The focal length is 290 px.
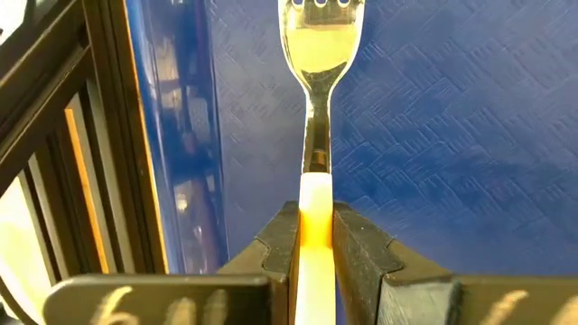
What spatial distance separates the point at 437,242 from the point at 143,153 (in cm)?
14.4

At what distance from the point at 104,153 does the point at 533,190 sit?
180 millimetres

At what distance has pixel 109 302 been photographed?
0.120ft

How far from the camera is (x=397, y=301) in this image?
0.176ft

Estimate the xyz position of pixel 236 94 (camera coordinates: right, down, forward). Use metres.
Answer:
(-0.025, -0.032, 0.131)

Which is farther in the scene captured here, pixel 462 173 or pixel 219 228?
pixel 219 228

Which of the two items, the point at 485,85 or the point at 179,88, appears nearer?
the point at 485,85

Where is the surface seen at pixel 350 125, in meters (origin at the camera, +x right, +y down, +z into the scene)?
(0.024, -0.016, 0.118)

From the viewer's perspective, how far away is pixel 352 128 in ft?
0.39

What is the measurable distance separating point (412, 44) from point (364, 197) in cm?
6.2

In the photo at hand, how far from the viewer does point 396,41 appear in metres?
0.10

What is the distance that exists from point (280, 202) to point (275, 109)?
44mm

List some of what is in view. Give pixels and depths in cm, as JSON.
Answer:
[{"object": "fork", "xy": [316, 54], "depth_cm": 9.8}]

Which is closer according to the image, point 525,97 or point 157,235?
point 525,97

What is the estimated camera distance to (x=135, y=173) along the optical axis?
0.15 metres

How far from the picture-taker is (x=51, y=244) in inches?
6.86

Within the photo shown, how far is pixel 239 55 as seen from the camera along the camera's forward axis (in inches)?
4.95

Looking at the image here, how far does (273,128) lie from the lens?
5.15 inches
